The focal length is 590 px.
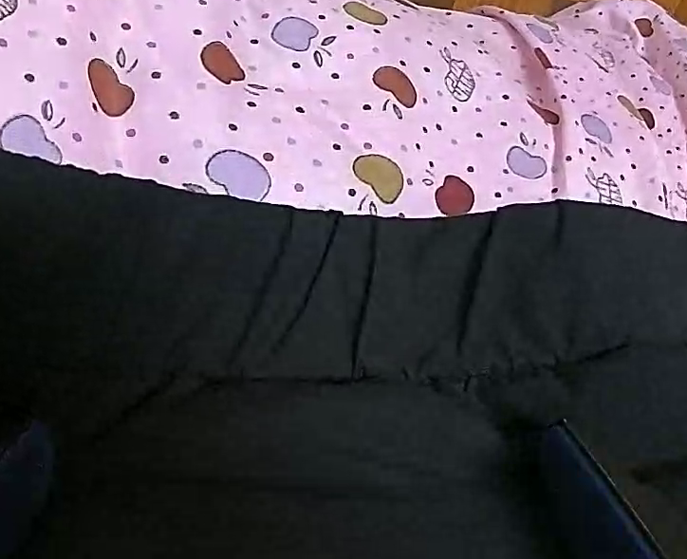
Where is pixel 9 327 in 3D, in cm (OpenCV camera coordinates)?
(-6.8, 1.0, 10.6)

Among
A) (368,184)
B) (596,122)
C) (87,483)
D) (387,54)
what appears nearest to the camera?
(87,483)

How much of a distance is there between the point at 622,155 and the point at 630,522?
0.202m

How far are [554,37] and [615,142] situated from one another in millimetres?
102

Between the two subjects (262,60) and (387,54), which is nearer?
(262,60)

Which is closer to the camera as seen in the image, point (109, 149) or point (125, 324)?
point (125, 324)

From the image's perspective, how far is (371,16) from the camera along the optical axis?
0.745 ft

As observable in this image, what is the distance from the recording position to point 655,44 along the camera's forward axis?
35.3 cm

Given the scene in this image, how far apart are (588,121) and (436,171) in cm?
10.0

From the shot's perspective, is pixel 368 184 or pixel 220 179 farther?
pixel 368 184

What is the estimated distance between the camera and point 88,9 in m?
0.150

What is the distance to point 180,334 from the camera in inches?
4.83

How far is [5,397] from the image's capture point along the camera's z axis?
0.105 metres

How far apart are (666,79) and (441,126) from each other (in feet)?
0.732

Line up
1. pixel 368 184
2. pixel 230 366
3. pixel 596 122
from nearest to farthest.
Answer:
pixel 230 366, pixel 368 184, pixel 596 122

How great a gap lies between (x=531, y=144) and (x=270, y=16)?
4.51 inches

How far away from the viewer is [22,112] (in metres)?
0.126

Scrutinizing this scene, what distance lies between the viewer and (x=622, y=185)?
9.00 inches

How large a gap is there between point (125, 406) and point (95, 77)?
0.297 feet

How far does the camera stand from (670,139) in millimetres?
284

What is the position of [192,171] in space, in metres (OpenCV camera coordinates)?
(-0.040, -0.029, 0.151)

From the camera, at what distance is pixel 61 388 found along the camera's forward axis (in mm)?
111

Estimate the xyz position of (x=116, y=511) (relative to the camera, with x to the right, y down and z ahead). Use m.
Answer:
(-0.043, 0.045, 0.100)
